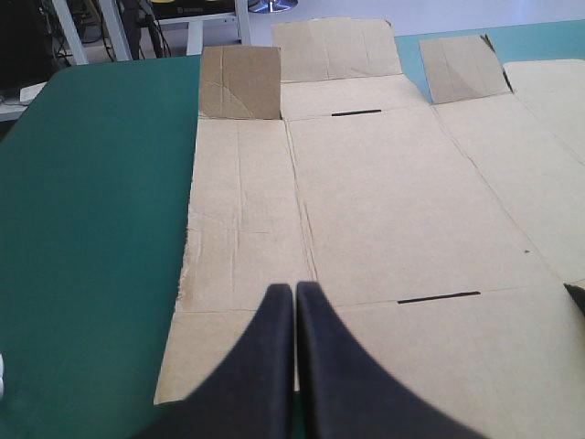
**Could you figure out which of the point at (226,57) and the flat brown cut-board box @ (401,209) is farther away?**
the point at (226,57)

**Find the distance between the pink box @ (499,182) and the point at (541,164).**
pink box not found

